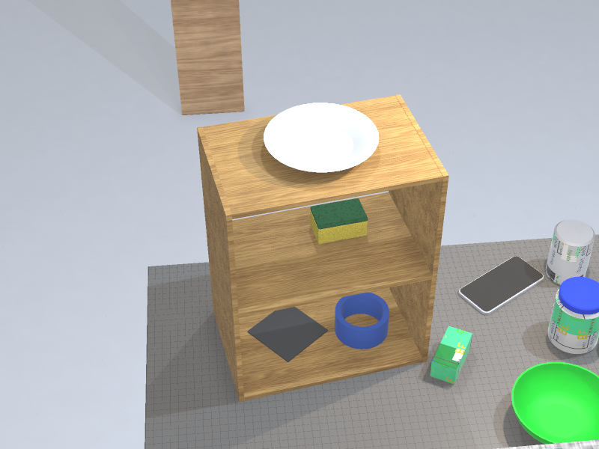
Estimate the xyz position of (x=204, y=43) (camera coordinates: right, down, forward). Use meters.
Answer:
(-0.338, -0.646, 3.674)

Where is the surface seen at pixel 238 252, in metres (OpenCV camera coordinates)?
(-0.101, 0.046, 1.699)

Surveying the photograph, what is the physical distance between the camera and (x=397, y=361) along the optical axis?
1.791 metres

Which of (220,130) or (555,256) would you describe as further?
(555,256)

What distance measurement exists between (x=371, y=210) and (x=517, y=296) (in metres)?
0.351

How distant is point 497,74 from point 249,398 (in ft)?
8.662

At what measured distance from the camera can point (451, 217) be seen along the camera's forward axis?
343.5cm

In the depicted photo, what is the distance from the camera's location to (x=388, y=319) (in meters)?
1.808

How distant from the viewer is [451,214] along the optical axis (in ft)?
11.308

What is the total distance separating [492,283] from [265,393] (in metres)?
0.493

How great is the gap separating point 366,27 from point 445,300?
2615 mm

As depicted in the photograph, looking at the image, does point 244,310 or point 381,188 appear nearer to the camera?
point 381,188

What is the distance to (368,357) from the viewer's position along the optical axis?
1798mm

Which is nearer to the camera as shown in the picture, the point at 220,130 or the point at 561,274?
the point at 220,130

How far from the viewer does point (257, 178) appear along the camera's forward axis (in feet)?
4.983

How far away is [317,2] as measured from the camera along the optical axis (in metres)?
4.494

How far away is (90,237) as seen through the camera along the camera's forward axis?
337.2 cm

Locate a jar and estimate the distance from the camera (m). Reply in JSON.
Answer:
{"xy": [575, 316], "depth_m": 1.747}

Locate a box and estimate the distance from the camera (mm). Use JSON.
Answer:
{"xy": [451, 355], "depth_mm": 1757}
